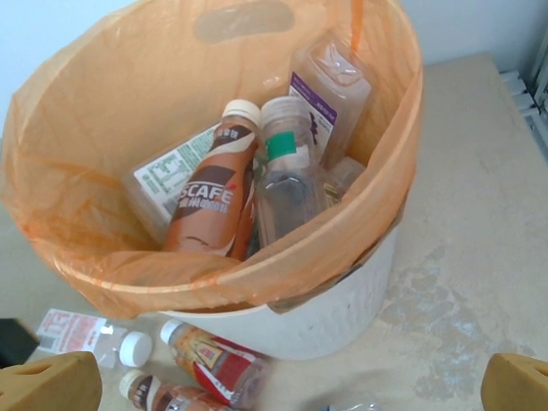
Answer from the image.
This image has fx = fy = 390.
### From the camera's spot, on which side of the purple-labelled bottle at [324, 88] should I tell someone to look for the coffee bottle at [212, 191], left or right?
left

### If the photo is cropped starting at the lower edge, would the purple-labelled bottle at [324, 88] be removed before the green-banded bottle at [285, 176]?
no

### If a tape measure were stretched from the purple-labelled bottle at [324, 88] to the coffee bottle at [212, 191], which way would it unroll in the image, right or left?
left

